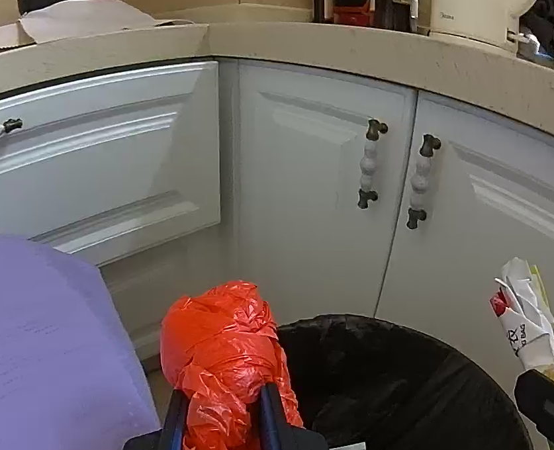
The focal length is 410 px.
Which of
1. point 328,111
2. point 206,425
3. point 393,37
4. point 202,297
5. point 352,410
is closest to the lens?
point 206,425

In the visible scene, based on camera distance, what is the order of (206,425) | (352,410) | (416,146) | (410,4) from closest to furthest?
(206,425) < (352,410) < (416,146) < (410,4)

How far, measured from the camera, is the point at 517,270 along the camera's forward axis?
0.543 ft

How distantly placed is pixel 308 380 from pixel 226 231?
1.680 feet

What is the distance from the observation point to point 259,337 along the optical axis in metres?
0.126

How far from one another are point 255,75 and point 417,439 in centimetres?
55.8

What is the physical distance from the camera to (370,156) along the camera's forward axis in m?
0.487

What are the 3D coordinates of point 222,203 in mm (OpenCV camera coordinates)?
(-107, -44, 809)

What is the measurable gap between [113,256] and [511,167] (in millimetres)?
599

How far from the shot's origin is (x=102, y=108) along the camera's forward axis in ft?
1.768

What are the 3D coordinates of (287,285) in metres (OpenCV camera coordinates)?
(0.020, 0.109, 0.732)

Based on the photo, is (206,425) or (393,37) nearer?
(206,425)

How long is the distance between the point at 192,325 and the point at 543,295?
15.6 cm

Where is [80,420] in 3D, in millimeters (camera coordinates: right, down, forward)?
(-91, 89, 157)

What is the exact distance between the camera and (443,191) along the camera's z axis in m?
0.454

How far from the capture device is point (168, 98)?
60.7 centimetres

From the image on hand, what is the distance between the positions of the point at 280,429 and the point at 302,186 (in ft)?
1.827

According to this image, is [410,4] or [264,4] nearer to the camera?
[410,4]

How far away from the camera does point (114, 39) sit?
21.07 inches

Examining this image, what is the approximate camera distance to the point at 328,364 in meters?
0.352

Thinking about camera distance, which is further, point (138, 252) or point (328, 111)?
point (138, 252)

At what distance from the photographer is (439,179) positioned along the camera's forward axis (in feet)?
1.492

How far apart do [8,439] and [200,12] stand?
92.0 cm
